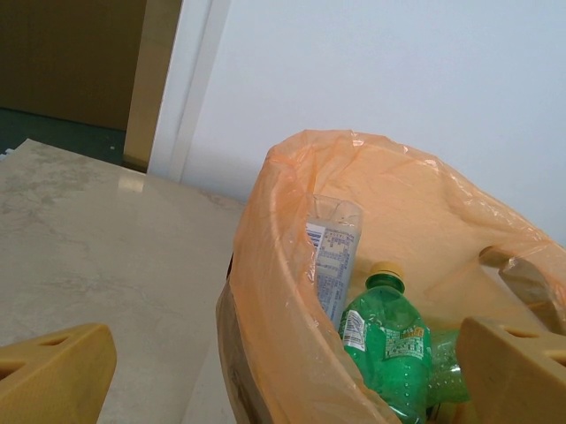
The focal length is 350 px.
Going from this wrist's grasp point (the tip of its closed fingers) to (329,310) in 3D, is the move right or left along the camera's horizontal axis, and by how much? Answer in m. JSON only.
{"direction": "right", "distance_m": 0.030}

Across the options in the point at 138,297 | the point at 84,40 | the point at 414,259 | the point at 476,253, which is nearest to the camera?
the point at 476,253

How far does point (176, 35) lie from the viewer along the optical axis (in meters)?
0.512

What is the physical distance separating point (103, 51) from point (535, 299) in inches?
79.43

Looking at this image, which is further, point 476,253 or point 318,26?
point 318,26

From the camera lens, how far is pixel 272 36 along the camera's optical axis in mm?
518

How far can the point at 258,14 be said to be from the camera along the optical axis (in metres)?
0.500

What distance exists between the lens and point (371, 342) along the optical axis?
9.74 inches

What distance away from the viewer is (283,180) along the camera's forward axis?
165mm

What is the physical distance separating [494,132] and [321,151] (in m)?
0.526

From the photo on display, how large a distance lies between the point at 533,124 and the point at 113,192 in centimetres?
72.9

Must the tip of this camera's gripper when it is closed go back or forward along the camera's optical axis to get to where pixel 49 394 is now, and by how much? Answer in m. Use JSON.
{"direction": "back", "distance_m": 0.023}

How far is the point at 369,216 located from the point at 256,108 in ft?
1.121

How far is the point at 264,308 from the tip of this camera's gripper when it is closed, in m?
0.037

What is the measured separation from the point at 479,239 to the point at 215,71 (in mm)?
447

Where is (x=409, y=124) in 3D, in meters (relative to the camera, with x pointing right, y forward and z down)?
(0.227, 0.602, -0.149)

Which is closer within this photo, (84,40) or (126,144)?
(126,144)

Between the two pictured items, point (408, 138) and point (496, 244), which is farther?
point (408, 138)

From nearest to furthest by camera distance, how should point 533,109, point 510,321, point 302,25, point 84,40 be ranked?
point 510,321, point 302,25, point 533,109, point 84,40

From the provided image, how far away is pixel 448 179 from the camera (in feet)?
0.955

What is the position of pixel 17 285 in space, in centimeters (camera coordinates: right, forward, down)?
(-29.3, 38.1, 8.5)

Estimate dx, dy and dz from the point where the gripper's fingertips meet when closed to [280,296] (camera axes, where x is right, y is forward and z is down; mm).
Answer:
(0, 29, -3)

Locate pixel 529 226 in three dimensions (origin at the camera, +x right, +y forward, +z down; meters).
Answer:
(0.202, 0.275, 0.014)

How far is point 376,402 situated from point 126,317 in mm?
375

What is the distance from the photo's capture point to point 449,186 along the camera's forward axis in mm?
293

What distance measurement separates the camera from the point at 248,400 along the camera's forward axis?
0.146 meters

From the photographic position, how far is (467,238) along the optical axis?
30.3 centimetres
